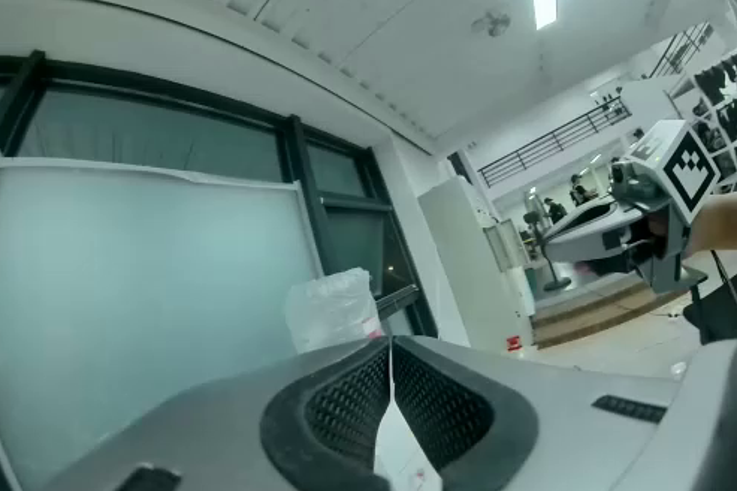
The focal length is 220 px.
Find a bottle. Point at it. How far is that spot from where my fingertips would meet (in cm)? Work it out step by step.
Where the fingertips would meet: pixel (400, 333), depth ≈ 11.0 cm
Bottle: pixel (334, 307), depth ≈ 58.3 cm
Forward = object depth - fingertip depth = 58.3 - 11.0 = 47.3 cm
Right of the fingertips ≈ -14.4 cm
Down from the fingertips ≈ 15.6 cm
Straight-line distance = sqrt(forward^2 + right^2 + down^2) = sqrt(47.3^2 + (-14.4)^2 + 15.6^2) = 51.8 cm
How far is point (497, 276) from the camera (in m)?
1.594
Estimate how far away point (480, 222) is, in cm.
173.8
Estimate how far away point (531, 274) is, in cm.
304.4
